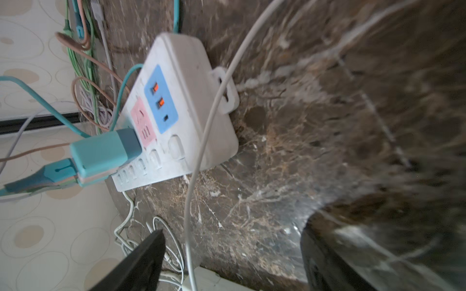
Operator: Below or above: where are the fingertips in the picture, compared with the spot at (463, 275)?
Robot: The fingertips appear above the spot at (463, 275) in the picture.
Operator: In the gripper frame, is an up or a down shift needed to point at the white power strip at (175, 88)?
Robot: You'd move up.
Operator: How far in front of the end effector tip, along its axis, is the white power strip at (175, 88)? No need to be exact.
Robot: Something like 0.04 m.
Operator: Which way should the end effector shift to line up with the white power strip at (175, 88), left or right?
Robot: Easy: left.
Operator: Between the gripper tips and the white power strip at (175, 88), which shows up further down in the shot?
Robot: In the shot, the gripper tips appear further down.
